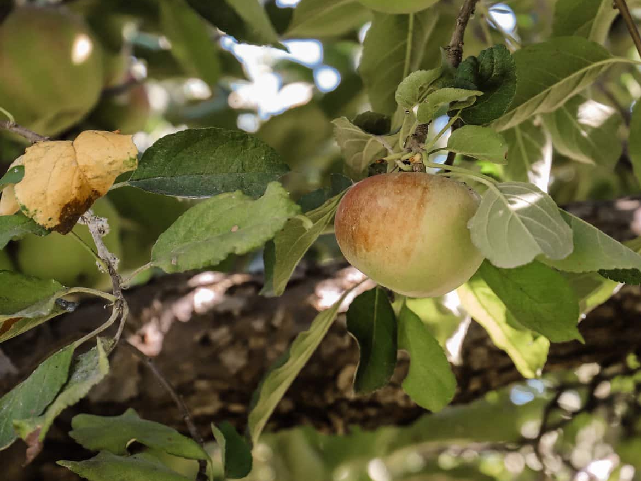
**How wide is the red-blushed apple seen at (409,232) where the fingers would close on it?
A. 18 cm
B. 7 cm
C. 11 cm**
B. 7 cm

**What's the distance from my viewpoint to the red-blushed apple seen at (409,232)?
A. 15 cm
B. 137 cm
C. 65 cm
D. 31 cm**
C. 65 cm

